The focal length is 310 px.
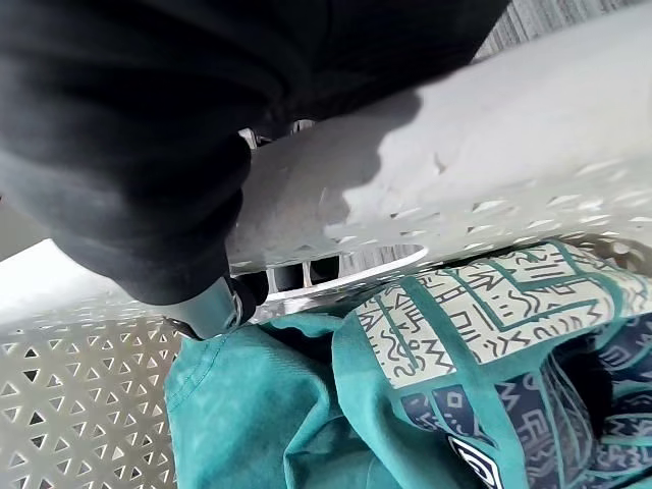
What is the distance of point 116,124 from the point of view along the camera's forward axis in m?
0.040

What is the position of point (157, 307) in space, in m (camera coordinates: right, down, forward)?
(-0.039, 0.012, 0.075)

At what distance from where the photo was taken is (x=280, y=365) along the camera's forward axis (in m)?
0.138

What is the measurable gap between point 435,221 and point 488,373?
49 mm

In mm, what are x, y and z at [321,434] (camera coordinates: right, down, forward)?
(2, 71, 124)

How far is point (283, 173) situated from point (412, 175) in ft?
0.096

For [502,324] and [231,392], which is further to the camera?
[231,392]

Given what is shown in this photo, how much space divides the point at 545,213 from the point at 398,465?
8.7 centimetres

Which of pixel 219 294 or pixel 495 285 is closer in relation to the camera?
pixel 219 294

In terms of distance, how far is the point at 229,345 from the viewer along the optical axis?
15.1 cm

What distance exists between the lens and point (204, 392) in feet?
0.492

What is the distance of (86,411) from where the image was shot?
0.187 meters

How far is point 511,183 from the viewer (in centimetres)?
6.5

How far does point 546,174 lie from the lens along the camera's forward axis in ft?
0.207

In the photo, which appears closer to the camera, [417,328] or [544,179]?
[544,179]

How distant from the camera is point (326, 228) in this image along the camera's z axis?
0.254 ft

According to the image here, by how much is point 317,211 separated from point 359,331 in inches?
2.26

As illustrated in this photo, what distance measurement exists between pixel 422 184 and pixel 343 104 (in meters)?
0.027

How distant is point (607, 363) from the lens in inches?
4.14

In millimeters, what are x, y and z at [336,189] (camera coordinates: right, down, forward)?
(5, -16, 71)

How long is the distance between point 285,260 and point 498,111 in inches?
2.68

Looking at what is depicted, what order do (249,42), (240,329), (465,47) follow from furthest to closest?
1. (240,329)
2. (465,47)
3. (249,42)

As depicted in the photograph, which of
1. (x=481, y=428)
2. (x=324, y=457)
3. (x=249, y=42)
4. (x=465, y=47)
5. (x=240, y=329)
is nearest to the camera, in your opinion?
(x=249, y=42)
